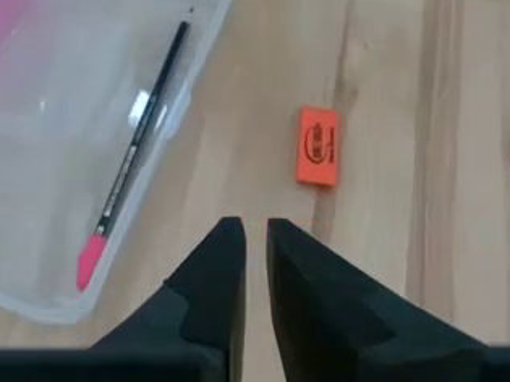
Input: Pick the flat orange eraser near (318, 144) as your reference: is the thin dark pencil near (136, 151) to the left or to the right in the frame?
Output: left
Input: Is the flat orange eraser near (318, 144) too wide to fit in the gripper, which opens to 40 millimeters? Write 1 for yes and 0 for no.
Output: 0
